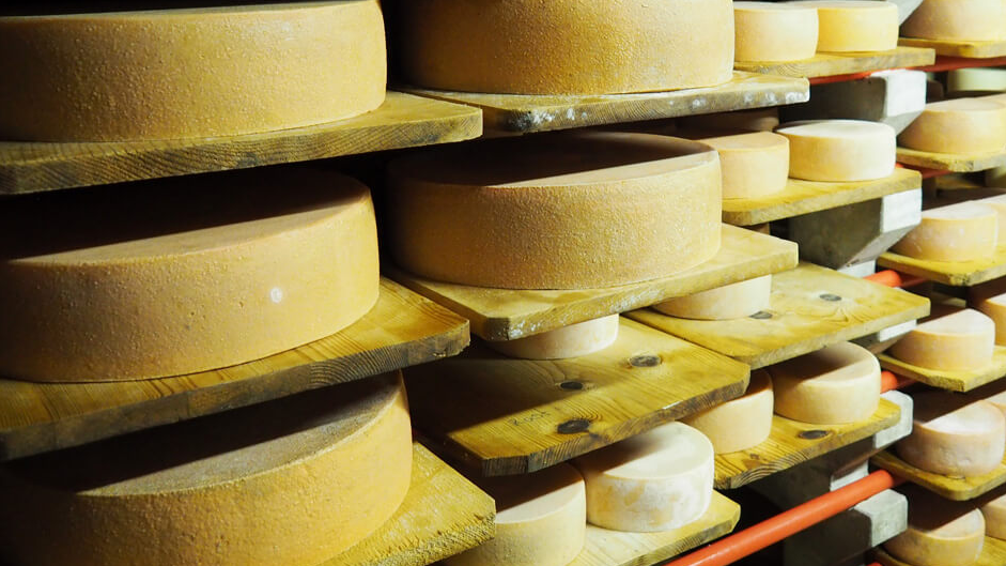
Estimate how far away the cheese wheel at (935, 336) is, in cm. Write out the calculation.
Opposite edges: (890, 348), (994, 348)
Actual span: about 27.9 cm
Span in pixels = 994 - 890 = 104 px
Focal length: about 1030 px
Depth = focal length * actual span / span in pixels = 1030 * 27.9 / 104 = 276.3 cm
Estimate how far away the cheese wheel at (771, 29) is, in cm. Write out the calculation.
Opposite edges: (734, 32), (818, 32)
Actual span: about 17.7 cm
Span in pixels = 818 - 734 = 84 px
Depth = focal length * actual span / span in pixels = 1030 * 17.7 / 84 = 217.0 cm
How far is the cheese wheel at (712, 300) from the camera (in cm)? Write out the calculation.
Opposite edges: (653, 308), (772, 278)
Actual span: about 26.7 cm
Span in pixels = sqrt((772 - 653)^2 + (308 - 278)^2) = 123 px
Depth = focal length * actual span / span in pixels = 1030 * 26.7 / 123 = 223.6 cm
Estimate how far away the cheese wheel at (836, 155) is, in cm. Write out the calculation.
Opposite edges: (777, 133), (895, 133)
Actual span: about 26.5 cm
Span in pixels = 895 - 777 = 118 px
Depth = focal length * actual span / span in pixels = 1030 * 26.5 / 118 = 231.3 cm
